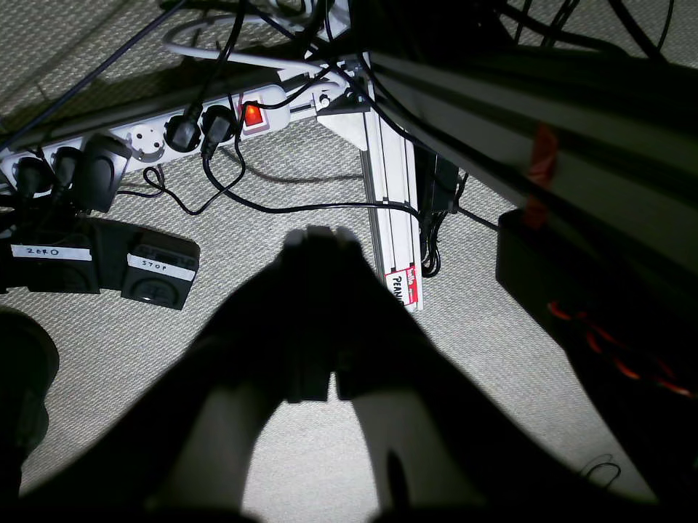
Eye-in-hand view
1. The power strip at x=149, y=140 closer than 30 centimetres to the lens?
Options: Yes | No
No
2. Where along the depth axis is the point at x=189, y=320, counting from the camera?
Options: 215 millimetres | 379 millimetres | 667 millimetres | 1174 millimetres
667 millimetres
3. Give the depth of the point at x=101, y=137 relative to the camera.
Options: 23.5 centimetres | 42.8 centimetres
42.8 centimetres
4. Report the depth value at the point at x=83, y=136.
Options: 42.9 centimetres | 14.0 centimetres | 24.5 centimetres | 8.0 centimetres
42.9 centimetres
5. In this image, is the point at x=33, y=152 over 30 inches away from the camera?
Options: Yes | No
No
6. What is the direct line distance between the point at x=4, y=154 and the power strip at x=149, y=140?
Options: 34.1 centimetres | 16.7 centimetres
16.7 centimetres
